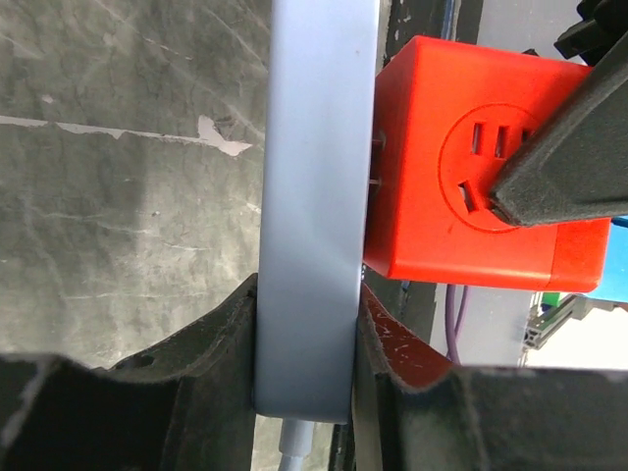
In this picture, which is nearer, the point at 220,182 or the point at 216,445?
the point at 216,445

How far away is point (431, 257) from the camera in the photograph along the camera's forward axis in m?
0.105

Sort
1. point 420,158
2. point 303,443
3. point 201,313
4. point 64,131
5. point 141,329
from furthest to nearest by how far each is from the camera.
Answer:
point 201,313, point 141,329, point 64,131, point 303,443, point 420,158

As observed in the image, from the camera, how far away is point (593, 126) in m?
0.095

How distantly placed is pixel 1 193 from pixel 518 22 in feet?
1.519

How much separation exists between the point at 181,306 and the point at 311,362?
11.7cm

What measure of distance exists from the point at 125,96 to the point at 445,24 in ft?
0.835

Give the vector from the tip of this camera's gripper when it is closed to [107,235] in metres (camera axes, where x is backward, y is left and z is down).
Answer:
(-0.026, 0.083, -0.018)

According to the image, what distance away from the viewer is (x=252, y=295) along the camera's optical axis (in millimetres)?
122

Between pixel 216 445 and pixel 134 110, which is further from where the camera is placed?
pixel 134 110

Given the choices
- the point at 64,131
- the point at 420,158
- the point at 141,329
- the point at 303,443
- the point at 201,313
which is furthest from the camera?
the point at 201,313

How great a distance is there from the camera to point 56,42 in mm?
148

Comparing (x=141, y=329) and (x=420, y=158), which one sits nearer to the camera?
(x=420, y=158)

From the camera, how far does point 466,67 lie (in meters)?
0.099

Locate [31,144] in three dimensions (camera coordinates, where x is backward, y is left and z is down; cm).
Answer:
(-15.0, 9.8, -3.2)

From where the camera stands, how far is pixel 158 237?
19.2 cm

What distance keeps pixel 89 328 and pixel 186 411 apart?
137 mm

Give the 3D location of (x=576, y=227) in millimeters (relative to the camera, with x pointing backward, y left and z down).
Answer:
(-107, -68, -2)

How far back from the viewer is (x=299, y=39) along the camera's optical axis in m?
0.099

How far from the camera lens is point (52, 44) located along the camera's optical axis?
0.485 feet

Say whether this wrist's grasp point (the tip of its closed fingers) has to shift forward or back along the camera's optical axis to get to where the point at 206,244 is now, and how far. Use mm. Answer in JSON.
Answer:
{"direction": "forward", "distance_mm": 62}

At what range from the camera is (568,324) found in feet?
2.886

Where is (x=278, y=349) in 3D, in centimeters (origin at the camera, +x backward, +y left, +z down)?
(-11.0, 0.9, 3.0)

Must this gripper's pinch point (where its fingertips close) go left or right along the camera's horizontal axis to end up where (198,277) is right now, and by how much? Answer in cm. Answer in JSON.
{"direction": "left", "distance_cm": 5.6}

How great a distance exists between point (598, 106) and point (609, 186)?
1.9 centimetres

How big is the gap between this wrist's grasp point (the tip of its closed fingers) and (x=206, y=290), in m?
0.087

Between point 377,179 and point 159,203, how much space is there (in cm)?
11.1
